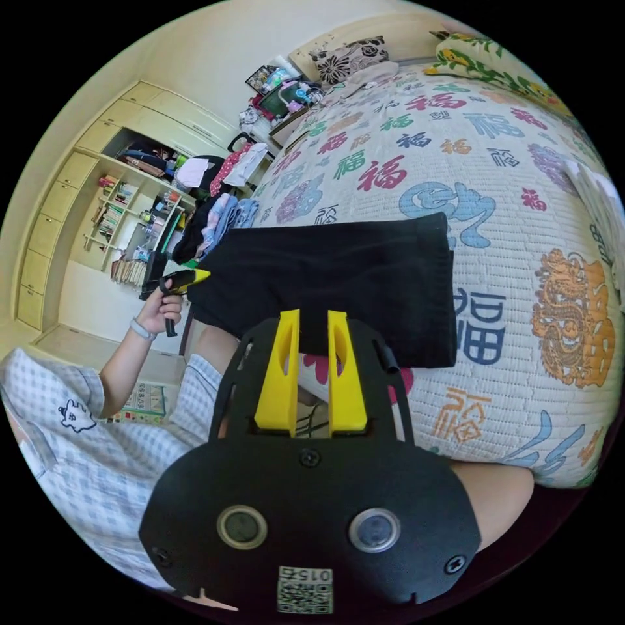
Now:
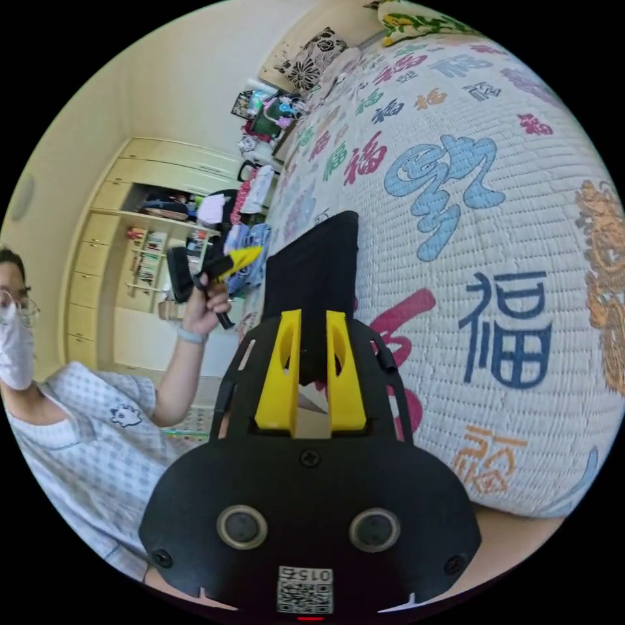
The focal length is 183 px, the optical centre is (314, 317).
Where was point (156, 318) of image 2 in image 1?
[107, 279]
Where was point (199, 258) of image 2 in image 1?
[165, 220]
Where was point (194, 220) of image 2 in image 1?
[170, 179]
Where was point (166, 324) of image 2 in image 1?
[116, 286]
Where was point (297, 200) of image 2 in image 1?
[298, 187]
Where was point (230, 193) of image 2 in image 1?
[216, 160]
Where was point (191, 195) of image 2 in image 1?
[175, 153]
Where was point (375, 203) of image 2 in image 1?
[387, 215]
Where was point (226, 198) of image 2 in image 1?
[210, 165]
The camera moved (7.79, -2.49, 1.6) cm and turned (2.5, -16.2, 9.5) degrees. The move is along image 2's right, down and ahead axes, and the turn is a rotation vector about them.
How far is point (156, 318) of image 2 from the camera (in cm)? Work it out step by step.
Same point in image 1: (107, 279)
Lens distortion: too large to triangulate
Depth ≈ 205.3 cm
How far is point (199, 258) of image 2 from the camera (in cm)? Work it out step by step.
Same point in image 1: (165, 220)
Lens distortion: too large to triangulate
Depth ≈ 196.7 cm
